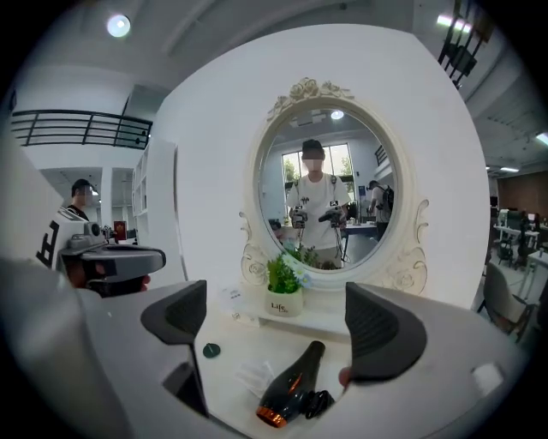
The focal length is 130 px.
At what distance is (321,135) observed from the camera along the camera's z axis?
369 millimetres

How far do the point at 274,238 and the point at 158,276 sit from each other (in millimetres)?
1161

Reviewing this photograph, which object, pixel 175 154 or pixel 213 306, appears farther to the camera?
pixel 175 154

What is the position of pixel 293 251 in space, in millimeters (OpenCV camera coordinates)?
(65, 110, 422)

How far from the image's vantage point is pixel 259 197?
0.47 metres

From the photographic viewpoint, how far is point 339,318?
295mm

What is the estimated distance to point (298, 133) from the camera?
0.40 meters

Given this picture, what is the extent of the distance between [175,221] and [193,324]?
1.30 metres

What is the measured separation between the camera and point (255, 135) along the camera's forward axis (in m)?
0.43

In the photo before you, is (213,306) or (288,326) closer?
(288,326)

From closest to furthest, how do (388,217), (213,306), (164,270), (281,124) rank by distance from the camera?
(388,217)
(281,124)
(213,306)
(164,270)

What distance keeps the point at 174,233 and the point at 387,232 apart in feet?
4.69

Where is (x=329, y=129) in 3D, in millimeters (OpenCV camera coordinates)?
(182, -292, 356)

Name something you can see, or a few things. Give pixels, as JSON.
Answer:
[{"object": "black cord", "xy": [318, 403]}, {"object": "small dark disc", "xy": [211, 350]}]

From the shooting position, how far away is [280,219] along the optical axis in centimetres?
44.6

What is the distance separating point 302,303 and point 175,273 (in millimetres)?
1203

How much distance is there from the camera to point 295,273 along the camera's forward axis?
0.32m

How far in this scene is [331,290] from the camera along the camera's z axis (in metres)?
0.36
